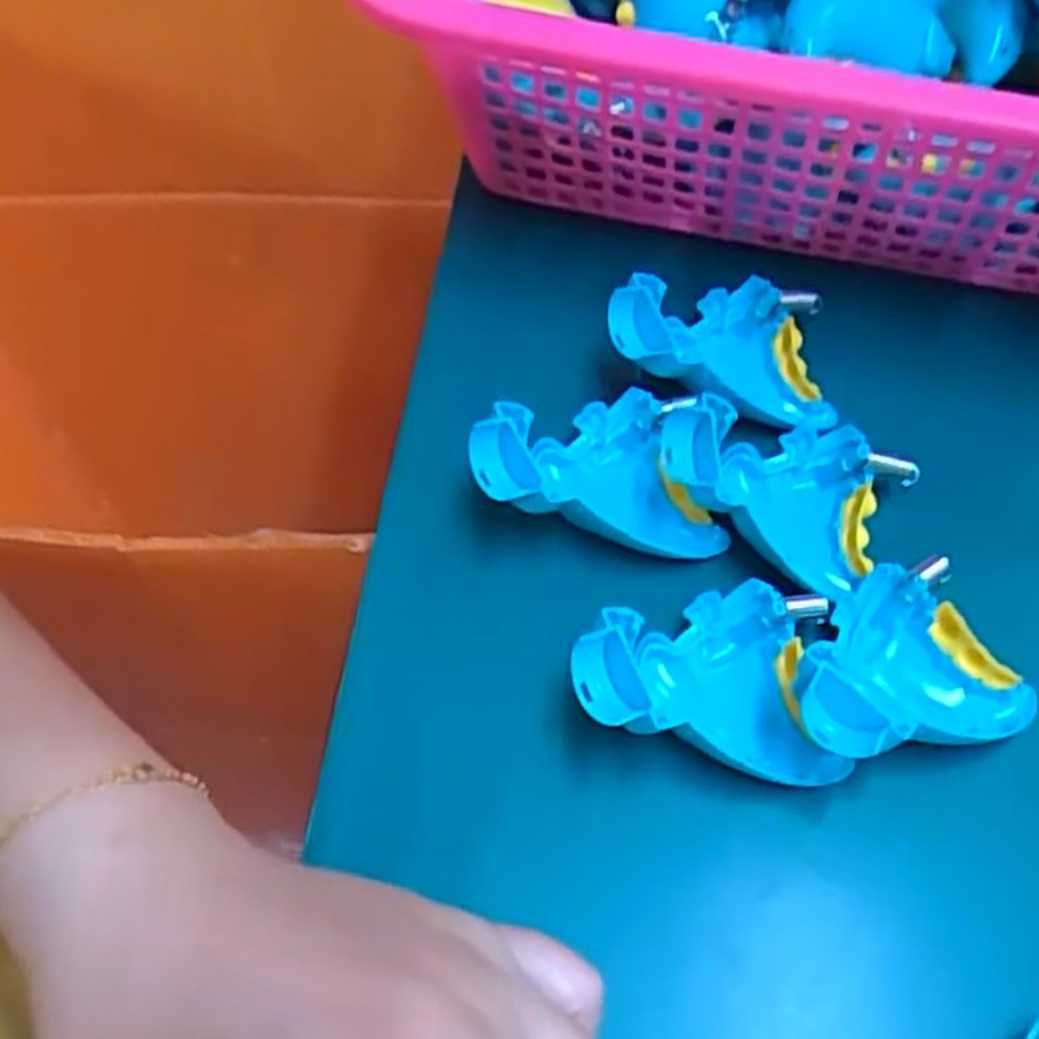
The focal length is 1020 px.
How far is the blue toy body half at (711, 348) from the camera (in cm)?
32.9
